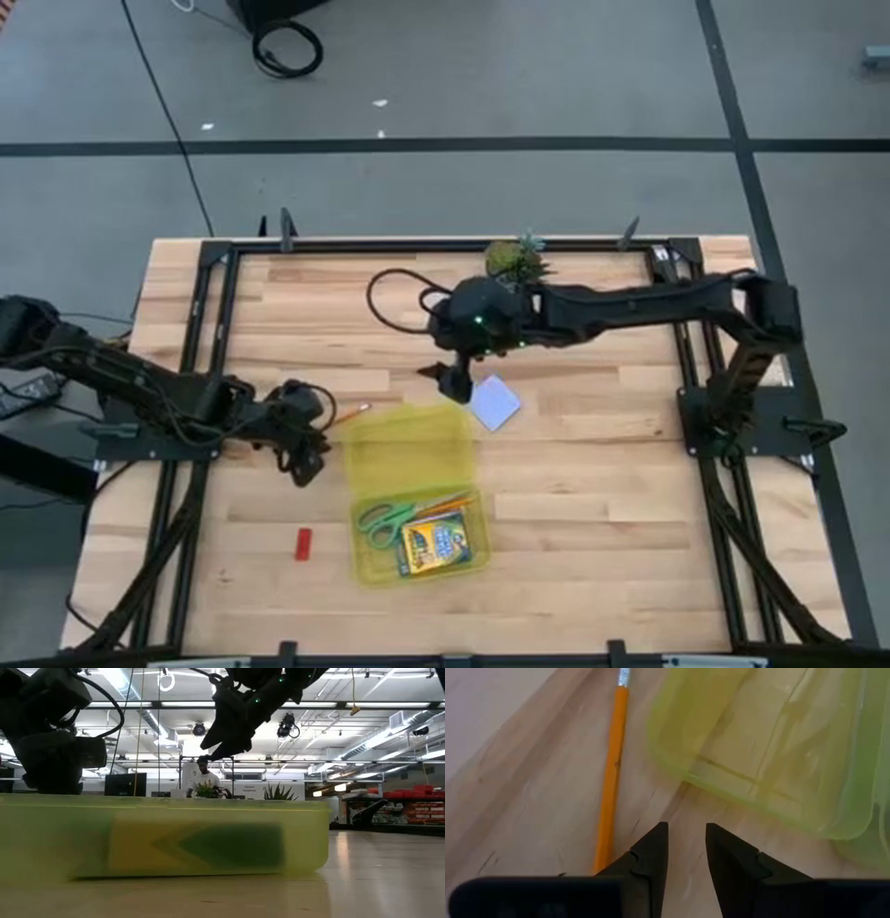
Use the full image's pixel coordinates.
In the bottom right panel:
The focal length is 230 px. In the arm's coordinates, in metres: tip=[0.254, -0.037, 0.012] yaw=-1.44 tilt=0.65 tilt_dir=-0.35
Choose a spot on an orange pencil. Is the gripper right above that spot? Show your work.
Orange pencil: pixel (612, 771)
Where the gripper would land: (674, 836)
Error right in the picture ≈ -0.037 m
Error up in the picture ≈ 0.033 m
Picture right, in the arm's axes = (cos(yaw), sin(yaw)) = (cos(-1.44), sin(-1.44)) = (0.130, -0.991)
Picture up, in the arm's axes = (-sin(yaw), cos(yaw)) = (0.991, 0.130)
Move = error right × picture right + error up × picture up = -0.037 × (0.130, -0.991) + 0.033 × (0.991, 0.130) = (0.028, 0.041) m
Goal = tip + move = (0.254, -0.037) + (0.028, 0.041) = (0.282, 0.004) m
Distance to move = √(0.028² + 0.041²) = 0.050 m
Lined up (within 0.02 m)? 0.050 ≥ 0.02, so no
